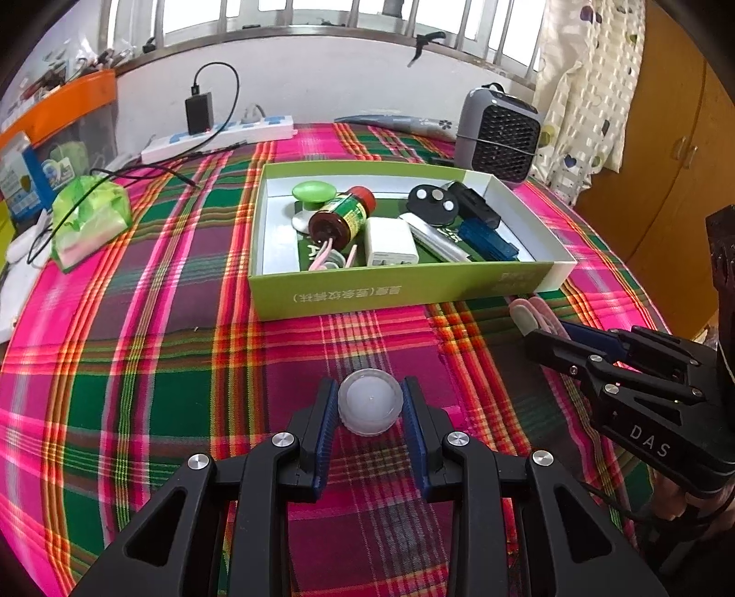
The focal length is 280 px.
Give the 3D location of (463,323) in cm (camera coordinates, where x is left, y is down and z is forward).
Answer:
(-6.1, 0.7, 17.1)

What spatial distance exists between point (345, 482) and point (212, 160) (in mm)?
390

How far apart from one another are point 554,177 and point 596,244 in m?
0.682

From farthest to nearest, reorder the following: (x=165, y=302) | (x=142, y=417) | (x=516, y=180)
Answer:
(x=516, y=180)
(x=165, y=302)
(x=142, y=417)

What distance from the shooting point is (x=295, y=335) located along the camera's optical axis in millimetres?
151

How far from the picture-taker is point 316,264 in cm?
15.9

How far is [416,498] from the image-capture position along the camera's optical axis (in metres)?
0.105

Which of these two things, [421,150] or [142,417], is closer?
[142,417]

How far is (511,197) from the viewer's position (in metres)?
0.246

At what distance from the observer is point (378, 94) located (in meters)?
0.511

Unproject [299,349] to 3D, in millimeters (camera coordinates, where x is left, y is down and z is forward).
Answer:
(35, 19, 146)

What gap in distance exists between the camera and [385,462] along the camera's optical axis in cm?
11.5

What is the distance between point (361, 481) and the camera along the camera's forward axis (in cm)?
10.8

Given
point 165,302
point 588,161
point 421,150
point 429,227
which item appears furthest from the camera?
point 588,161

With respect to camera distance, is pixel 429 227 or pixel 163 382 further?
pixel 429 227

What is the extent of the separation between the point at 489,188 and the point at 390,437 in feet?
0.912

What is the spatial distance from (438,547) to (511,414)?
0.082 m

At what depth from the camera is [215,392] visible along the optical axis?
0.123m

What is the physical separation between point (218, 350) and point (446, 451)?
4.85 inches

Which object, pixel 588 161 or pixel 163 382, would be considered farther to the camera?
pixel 588 161

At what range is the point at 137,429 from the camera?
10.1 cm

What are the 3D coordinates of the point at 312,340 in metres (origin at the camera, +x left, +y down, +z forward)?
(0.029, 0.015, 0.151)

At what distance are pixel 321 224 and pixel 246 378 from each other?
4.23 inches
